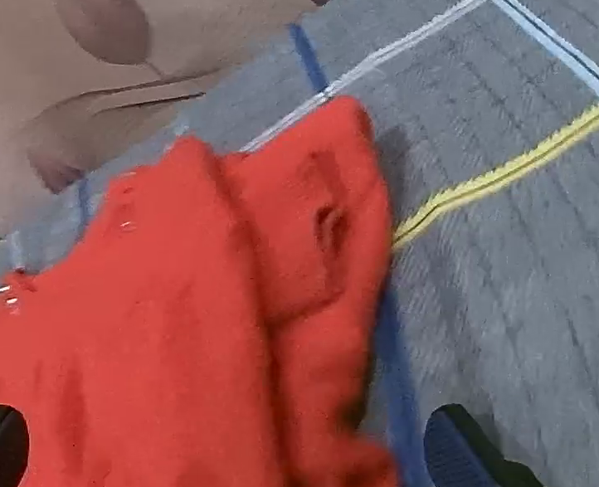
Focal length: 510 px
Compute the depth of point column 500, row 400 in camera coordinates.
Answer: 11.7 cm.
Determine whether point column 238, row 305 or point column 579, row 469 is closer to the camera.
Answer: Pretty sure it's point column 579, row 469.
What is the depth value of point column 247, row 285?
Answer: It's 16.1 cm away.
